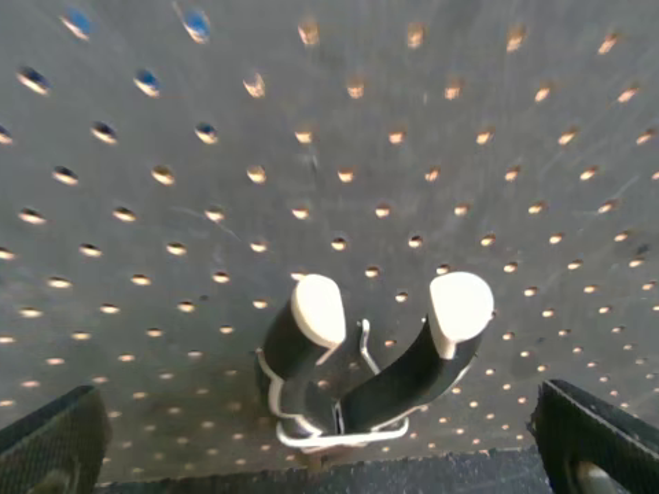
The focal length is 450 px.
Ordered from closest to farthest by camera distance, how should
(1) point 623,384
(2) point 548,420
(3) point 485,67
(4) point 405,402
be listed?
(2) point 548,420 → (3) point 485,67 → (4) point 405,402 → (1) point 623,384

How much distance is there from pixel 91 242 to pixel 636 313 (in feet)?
0.694

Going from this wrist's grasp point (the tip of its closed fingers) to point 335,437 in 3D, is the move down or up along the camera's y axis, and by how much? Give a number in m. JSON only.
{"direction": "down", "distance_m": 0.027}

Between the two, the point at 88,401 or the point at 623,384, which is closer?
the point at 88,401

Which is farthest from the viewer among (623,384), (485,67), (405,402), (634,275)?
(623,384)

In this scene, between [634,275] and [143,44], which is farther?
[634,275]

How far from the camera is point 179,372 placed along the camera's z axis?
0.174 m

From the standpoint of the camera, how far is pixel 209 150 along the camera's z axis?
118 millimetres

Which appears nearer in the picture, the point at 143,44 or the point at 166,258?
the point at 143,44

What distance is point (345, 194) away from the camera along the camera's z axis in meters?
0.133

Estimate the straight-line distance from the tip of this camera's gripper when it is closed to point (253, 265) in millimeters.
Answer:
61

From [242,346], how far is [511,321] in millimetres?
108

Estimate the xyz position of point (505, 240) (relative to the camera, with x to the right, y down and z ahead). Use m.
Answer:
(0.060, -0.002, 0.155)

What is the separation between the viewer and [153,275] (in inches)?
5.55

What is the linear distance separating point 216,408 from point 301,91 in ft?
0.471

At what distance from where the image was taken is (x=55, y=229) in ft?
0.411

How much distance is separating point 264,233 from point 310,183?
0.074 feet

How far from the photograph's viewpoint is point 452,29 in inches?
4.29

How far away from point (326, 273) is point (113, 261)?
0.068 metres

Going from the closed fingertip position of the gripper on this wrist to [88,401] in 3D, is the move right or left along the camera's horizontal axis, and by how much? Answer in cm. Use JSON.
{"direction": "left", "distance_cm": 4.8}

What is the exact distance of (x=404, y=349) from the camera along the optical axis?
185mm

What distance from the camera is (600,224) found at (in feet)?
0.514

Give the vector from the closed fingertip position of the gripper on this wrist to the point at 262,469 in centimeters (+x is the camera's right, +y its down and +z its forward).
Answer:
(-3.2, 8.3, 13.9)

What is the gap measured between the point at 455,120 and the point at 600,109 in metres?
0.043

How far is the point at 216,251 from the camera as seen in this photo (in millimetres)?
139

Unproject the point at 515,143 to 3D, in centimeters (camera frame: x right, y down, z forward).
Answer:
(5.4, -3.0, 13.1)

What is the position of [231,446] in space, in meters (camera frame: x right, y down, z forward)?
(-0.048, 0.098, 0.215)
